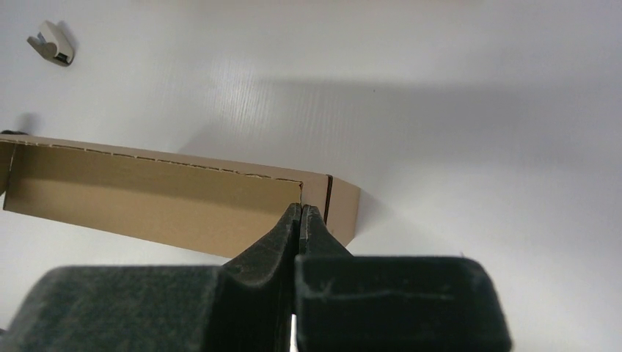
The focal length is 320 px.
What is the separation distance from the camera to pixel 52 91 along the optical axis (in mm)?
480

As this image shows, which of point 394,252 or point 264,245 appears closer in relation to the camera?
point 264,245

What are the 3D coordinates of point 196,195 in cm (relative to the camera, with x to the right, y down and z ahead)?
(-7.9, 1.4, 20.8)

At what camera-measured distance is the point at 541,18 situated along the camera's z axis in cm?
33.6

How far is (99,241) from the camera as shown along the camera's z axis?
1.442ft

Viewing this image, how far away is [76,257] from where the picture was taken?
17.55 inches

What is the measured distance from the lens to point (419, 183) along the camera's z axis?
351 millimetres

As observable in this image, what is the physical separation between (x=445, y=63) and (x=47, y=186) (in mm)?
389

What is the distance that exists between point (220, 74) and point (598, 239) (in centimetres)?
46.2

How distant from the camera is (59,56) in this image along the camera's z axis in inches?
18.07

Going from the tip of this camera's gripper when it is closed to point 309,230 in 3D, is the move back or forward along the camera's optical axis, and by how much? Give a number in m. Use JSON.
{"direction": "back", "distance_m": 0.043}

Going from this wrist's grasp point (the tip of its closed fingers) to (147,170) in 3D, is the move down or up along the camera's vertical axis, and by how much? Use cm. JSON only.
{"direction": "up", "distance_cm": 2.1}

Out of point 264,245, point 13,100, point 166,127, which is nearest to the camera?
point 264,245

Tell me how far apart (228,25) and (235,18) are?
0.040 feet

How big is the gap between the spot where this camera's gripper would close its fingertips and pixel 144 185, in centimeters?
13.2

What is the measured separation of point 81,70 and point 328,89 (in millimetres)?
380

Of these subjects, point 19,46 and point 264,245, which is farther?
point 19,46

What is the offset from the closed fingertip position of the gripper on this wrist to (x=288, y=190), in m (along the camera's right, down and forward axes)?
(-0.011, -0.009, 0.042)

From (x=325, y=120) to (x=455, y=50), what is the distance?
0.542ft

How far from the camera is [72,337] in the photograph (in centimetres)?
2.9

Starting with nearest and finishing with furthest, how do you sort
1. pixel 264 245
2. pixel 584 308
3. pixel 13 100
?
pixel 264 245 < pixel 584 308 < pixel 13 100

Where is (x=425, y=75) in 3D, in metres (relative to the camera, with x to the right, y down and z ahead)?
(0.122, -0.112, 0.359)

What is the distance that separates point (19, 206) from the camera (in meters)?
0.239

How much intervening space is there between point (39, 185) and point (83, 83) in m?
0.306

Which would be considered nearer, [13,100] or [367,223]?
[367,223]

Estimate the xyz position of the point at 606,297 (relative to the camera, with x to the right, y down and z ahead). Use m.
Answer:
(0.281, 0.119, 0.305)

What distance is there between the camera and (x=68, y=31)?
0.482m
